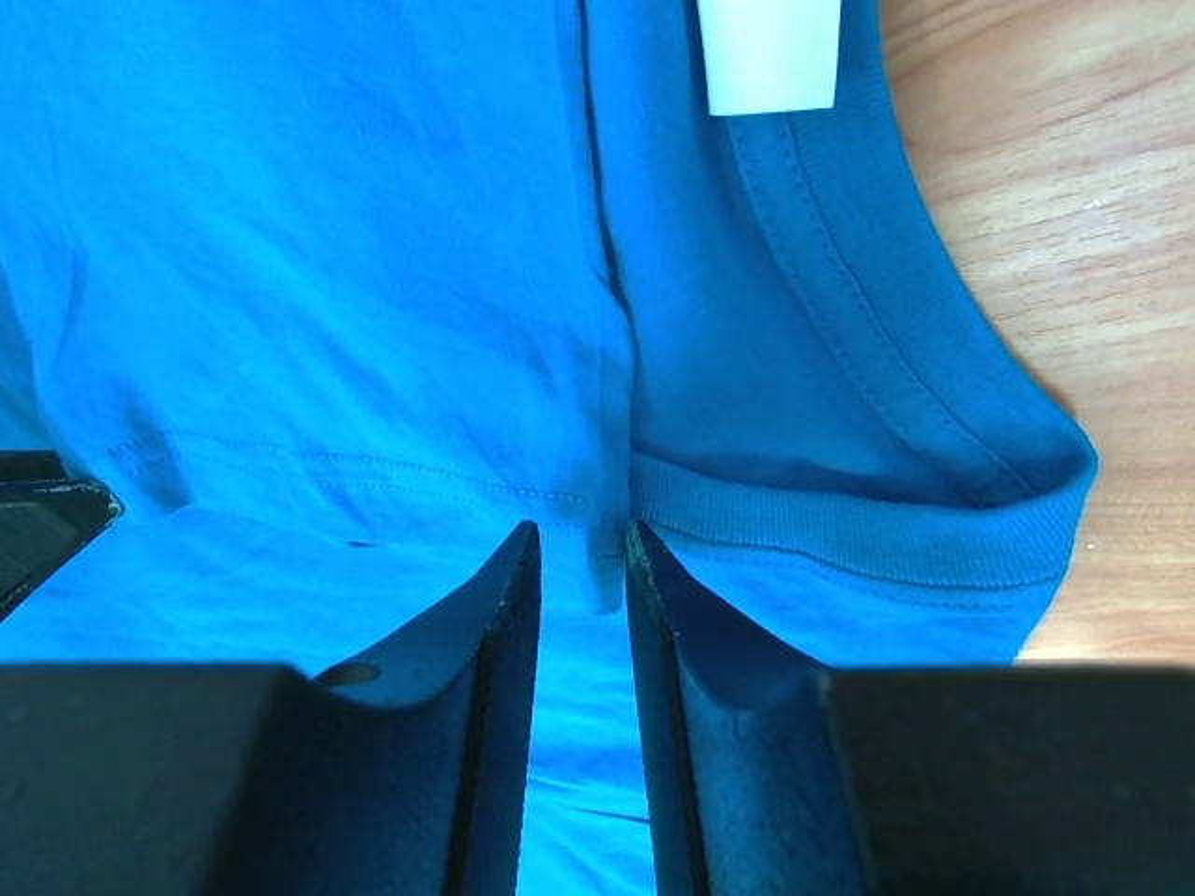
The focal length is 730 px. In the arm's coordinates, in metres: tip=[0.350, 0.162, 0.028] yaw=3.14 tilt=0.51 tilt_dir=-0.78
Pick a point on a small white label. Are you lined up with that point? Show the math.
Small white label: pixel (770, 47)
Going straight down, the gripper lands at: (593, 529)
Gap right in the picture ~ 0.028 m
Gap up in the picture ~ 0.090 m
Picture right, in the arm's axes = (cos(yaw), sin(yaw)) = (cos(3.14), sin(3.14)) = (-1.000, 0.002)
Picture up, in the arm's axes = (-sin(yaw), cos(yaw)) = (-0.002, -1.000)
Move = gap right * picture right + gap up * picture up = 0.028 * (-1.000, 0.002) + 0.090 * (-0.002, -1.000) = (-0.028, -0.090) m
New position = tip + move = (0.350, 0.162) + (-0.028, -0.090) = (0.322, 0.072) m
Distance to move = sqrt((-0.028)**2 + (-0.090)**2) = 0.094 m
Lined up (within 0.02 m)? 0.094 >= 0.02, so no
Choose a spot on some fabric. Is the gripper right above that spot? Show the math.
Fabric: pixel (413, 279)
Going straight down, the gripper lands at: (593, 529)
Gap right in the picture ~ -0.038 m
Gap up in the picture ~ 0.050 m
Picture right, in the arm's axes = (cos(yaw), sin(yaw)) = (cos(3.14), sin(3.14)) = (-1.000, 0.002)
Picture up, in the arm's axes = (-sin(yaw), cos(yaw)) = (-0.002, -1.000)
Move = gap right * picture right + gap up * picture up = -0.038 * (-1.000, 0.002) + 0.050 * (-0.002, -1.000) = (0.038, -0.050) m
New position = tip + move = (0.350, 0.162) + (0.038, -0.050) = (0.388, 0.112) m
Distance to move = sqrt(0.038**2 + (-0.050)**2) = 0.063 m
Lined up (within 0.02 m)? 0.063 >= 0.02, so no
